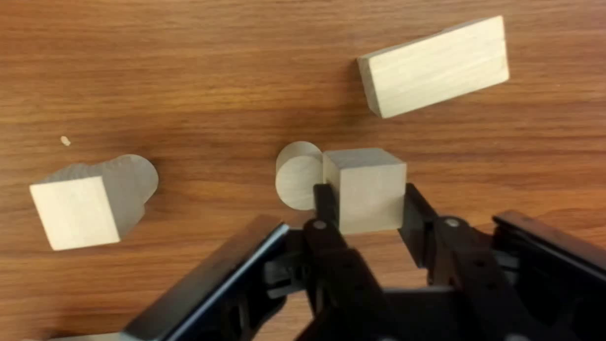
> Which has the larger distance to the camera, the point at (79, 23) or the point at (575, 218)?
The point at (575, 218).
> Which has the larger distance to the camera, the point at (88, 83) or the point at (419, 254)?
The point at (88, 83).
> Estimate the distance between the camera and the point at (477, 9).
17.9 centimetres.
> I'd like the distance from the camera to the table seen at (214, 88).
18.9 centimetres.
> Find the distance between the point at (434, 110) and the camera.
19.5 centimetres.
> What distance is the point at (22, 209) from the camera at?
20.8 centimetres.
